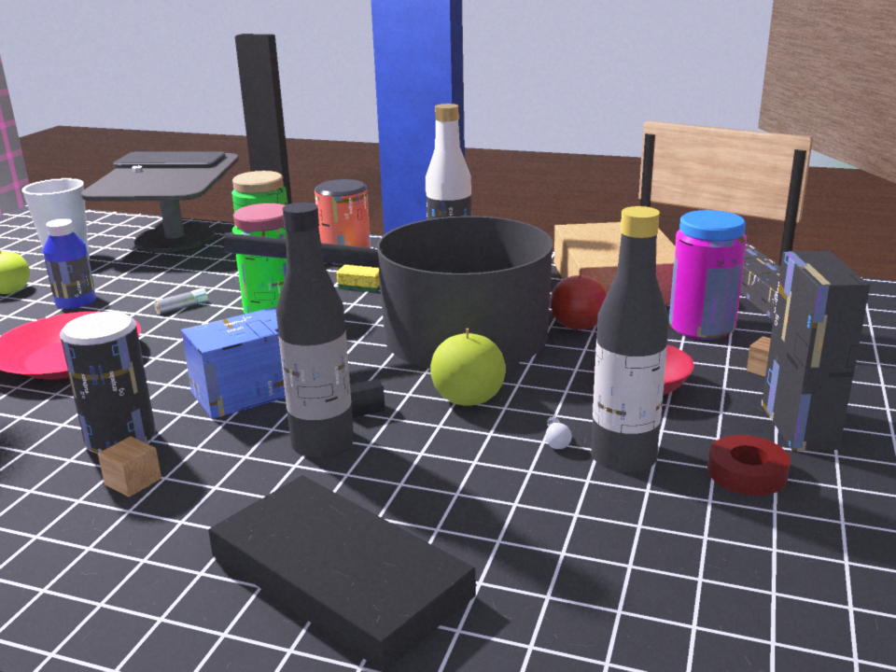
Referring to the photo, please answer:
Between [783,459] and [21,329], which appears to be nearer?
[783,459]

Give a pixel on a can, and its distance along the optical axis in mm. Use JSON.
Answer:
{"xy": [107, 379], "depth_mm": 813}

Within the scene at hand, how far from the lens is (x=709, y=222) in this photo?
1.006 m

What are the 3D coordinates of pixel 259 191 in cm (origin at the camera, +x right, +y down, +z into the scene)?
(-26.3, -20.1, 126.1)

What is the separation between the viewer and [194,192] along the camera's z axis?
4.161 feet

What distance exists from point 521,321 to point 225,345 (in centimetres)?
31.4

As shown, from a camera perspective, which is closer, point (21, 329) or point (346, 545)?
point (346, 545)

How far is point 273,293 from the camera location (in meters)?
1.103

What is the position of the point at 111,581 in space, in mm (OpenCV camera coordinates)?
(-256, 186, 687)

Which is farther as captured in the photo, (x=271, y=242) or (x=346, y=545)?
(x=271, y=242)

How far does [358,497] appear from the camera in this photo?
30.60 inches

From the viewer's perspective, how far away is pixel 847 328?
77.5 cm

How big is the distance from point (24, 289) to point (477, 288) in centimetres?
68.2

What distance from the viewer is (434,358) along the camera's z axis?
90.3 cm

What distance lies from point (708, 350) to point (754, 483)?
28.3 cm

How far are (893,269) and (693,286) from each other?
3079 millimetres

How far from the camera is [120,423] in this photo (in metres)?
0.834

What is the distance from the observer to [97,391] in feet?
2.674
